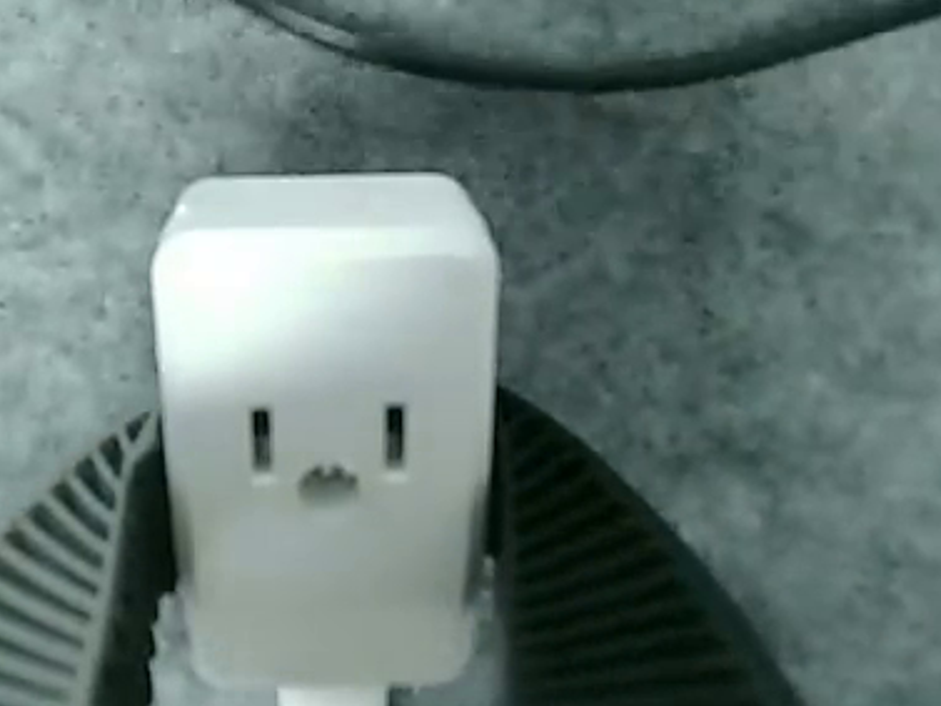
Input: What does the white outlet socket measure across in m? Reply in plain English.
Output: About 0.031 m, judging by the image.
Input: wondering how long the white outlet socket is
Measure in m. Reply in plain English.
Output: close to 0.053 m
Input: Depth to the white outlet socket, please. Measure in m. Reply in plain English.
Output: About 0.103 m from the camera.
